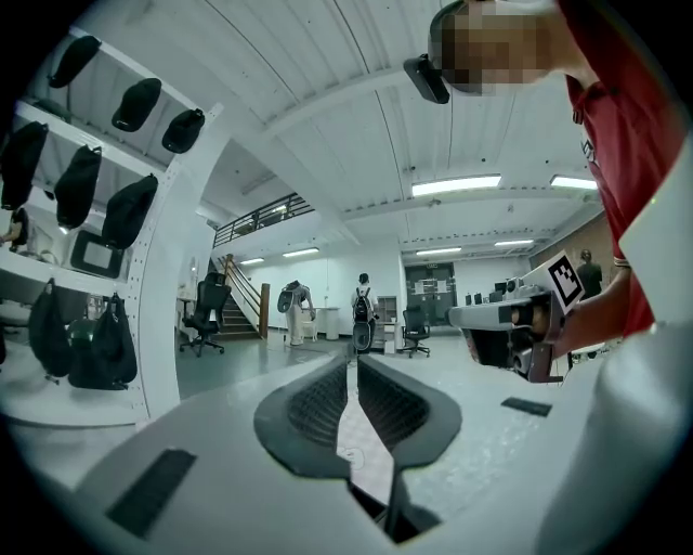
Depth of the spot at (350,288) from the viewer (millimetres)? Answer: The depth is 4185 millimetres.
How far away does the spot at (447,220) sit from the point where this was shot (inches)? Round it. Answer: Its depth is about 133 inches.
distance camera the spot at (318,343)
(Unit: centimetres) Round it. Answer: Maybe 338 centimetres.
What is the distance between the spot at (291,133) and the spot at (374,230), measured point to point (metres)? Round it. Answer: About 2.84 metres apart.
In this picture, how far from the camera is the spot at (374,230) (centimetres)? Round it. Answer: Its depth is about 397 centimetres.
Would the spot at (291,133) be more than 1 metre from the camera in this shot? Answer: Yes.
